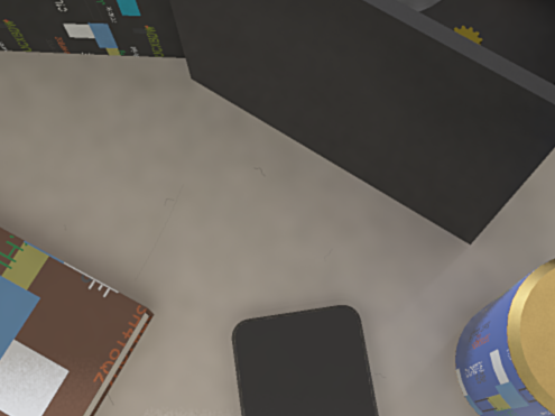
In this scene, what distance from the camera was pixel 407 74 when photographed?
1.000 ft

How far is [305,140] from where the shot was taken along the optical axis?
1.427 ft

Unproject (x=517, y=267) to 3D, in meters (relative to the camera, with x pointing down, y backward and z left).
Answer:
(0.034, -0.417, -0.139)

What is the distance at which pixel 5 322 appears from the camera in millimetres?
392

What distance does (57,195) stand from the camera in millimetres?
437

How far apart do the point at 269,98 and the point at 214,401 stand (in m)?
0.172

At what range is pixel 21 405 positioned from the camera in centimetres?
37.8

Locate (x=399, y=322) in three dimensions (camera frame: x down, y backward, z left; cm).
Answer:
(6.5, -40.9, -6.9)

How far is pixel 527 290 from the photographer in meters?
0.303

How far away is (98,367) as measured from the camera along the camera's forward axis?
38.4 cm

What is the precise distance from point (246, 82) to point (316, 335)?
0.484 ft

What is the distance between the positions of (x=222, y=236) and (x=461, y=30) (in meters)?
0.195

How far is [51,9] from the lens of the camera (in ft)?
1.377

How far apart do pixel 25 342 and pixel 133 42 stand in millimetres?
190

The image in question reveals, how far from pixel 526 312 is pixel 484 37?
0.737 ft

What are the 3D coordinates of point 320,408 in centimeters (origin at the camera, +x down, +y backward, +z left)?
(10.7, -38.7, -2.3)

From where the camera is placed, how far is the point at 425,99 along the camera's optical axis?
313mm
